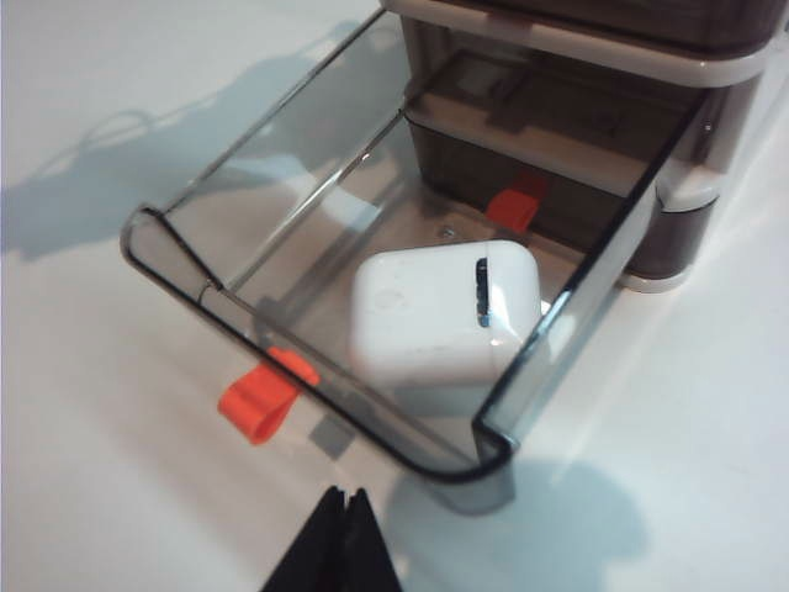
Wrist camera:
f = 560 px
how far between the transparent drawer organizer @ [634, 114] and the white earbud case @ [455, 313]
Somewhere around 0.107 m.
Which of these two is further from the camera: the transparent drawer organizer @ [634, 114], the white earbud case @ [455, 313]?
That would be the transparent drawer organizer.
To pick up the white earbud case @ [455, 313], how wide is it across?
0.053 m or so.
